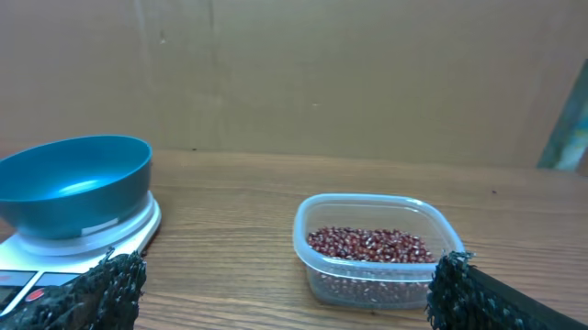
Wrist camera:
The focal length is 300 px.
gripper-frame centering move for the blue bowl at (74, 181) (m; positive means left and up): 0.296, -0.118
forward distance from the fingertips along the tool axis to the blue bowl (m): 0.281
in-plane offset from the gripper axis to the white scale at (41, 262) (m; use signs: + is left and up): 0.262, -0.152
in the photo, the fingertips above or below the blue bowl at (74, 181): below
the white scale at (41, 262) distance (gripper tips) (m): 0.344
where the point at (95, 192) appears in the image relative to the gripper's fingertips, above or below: above
